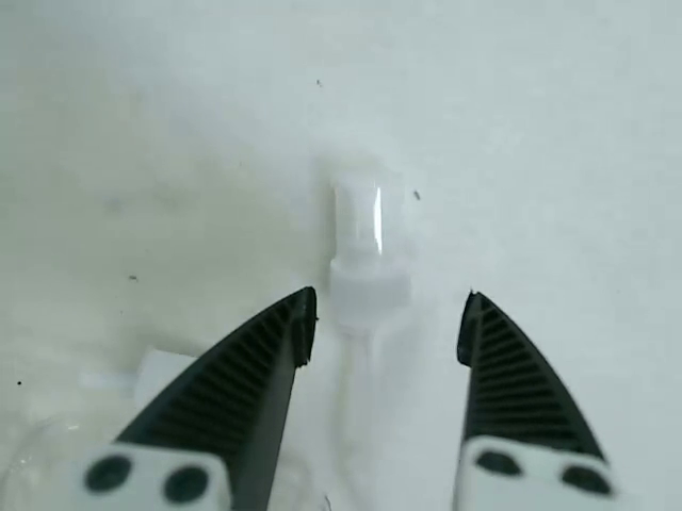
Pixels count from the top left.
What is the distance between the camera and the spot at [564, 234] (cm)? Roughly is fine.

Roughly 14 centimetres from the viewpoint.

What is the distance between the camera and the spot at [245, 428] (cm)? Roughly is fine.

Roughly 9 centimetres from the viewpoint.

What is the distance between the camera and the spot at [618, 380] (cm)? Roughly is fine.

Roughly 16 centimetres from the viewpoint.

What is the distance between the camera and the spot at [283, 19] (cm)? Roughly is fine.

Roughly 12 centimetres from the viewpoint.

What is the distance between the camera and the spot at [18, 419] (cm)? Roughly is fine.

Roughly 15 centimetres from the viewpoint.

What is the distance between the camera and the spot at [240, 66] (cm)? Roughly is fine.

Roughly 12 centimetres from the viewpoint.

